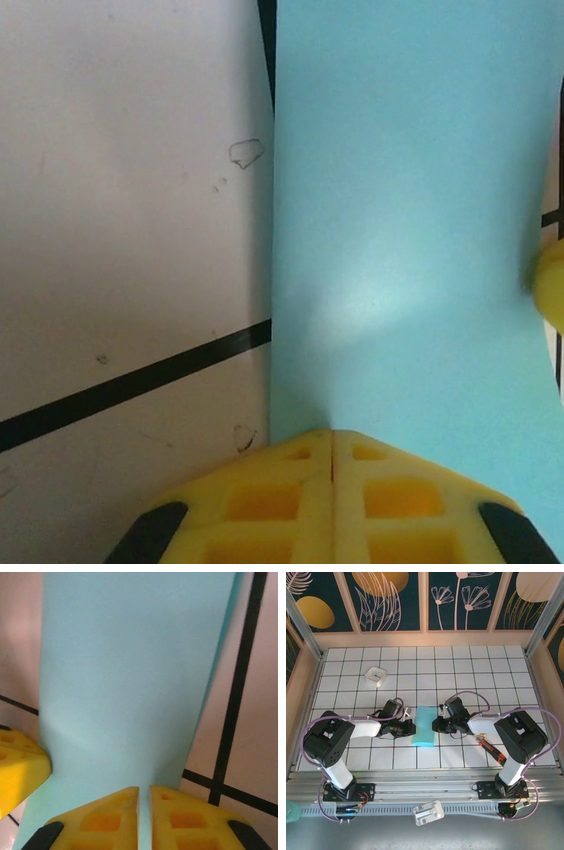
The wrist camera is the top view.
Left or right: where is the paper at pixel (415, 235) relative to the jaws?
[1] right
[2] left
1
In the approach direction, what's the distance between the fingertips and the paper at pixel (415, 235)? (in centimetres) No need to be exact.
3 centimeters.
